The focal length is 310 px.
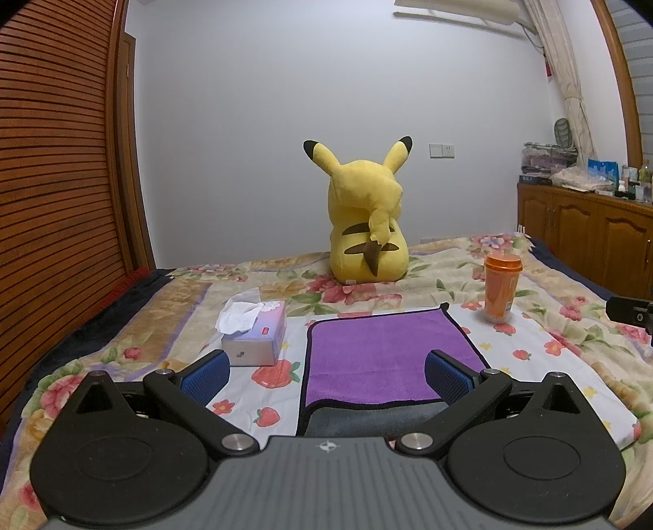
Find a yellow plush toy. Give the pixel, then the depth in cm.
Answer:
(367, 220), 83.0 cm

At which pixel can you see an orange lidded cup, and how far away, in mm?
(501, 285), 524 mm

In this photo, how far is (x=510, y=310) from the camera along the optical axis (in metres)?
0.596

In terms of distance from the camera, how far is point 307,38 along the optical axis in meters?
1.421

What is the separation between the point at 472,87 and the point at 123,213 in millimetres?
2060

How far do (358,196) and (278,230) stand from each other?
1128mm

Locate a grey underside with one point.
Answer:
[367,420]

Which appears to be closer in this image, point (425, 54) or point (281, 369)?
point (281, 369)

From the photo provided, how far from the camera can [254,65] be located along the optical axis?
4.812 ft

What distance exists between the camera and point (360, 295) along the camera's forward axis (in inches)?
31.52

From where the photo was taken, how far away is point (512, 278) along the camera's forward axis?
510 mm

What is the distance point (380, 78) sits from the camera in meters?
1.535

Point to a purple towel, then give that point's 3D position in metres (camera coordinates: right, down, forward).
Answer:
(376, 355), at (0.078, 0.123, 0.496)

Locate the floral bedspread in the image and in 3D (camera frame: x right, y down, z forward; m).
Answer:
[449, 269], at (0.384, -0.040, 0.922)

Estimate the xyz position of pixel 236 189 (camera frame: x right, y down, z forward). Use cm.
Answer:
(-56.5, -56.3, 173.6)

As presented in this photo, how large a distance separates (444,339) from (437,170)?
1.540 metres

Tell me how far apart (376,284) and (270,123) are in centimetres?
131.5

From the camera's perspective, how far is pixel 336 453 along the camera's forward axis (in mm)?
57

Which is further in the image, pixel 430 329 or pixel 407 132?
pixel 407 132

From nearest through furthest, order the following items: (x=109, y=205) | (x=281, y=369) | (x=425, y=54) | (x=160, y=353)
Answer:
(x=281, y=369) < (x=160, y=353) < (x=109, y=205) < (x=425, y=54)

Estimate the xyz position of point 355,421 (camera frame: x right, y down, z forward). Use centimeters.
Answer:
(3.1, 16.7, 33.5)

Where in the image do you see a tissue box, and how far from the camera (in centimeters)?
(255, 330), 49.5 centimeters

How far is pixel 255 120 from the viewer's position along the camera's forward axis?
159.5 centimetres
